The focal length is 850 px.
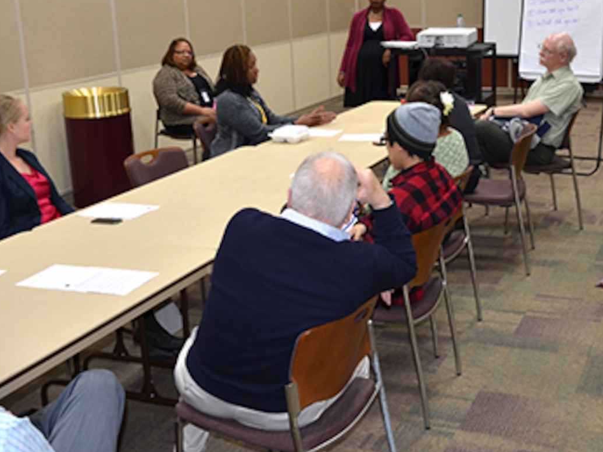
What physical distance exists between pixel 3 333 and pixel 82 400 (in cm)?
37

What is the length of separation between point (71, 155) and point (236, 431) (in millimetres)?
4401

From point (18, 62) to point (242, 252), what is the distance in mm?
4331

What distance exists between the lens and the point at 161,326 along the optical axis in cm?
377

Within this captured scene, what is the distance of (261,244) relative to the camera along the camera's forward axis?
222 centimetres

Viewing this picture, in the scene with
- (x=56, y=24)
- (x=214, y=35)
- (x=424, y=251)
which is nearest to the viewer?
(x=424, y=251)

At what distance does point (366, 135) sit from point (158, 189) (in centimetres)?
145

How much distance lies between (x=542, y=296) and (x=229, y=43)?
191 inches

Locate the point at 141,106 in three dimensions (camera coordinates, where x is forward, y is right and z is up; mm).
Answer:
(7255, -1341, 1008)

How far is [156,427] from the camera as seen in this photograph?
3.23 m

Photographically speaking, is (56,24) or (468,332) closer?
(468,332)

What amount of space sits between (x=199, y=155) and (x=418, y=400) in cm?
496

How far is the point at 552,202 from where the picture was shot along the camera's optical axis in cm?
598

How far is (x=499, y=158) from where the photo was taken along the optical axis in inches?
203

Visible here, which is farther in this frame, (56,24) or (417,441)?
(56,24)

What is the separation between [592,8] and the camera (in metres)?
8.41

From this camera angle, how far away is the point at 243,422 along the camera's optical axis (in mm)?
2323

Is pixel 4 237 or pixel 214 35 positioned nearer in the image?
pixel 4 237

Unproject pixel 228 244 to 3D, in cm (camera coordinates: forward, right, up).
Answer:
(228, -19, -5)

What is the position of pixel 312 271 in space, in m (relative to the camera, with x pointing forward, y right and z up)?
(2.19, 0.03, -0.12)

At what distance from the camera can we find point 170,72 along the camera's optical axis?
6540 mm

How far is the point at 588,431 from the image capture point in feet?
9.87

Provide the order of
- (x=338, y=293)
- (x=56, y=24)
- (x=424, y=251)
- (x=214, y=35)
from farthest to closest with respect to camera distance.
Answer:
1. (x=214, y=35)
2. (x=56, y=24)
3. (x=424, y=251)
4. (x=338, y=293)
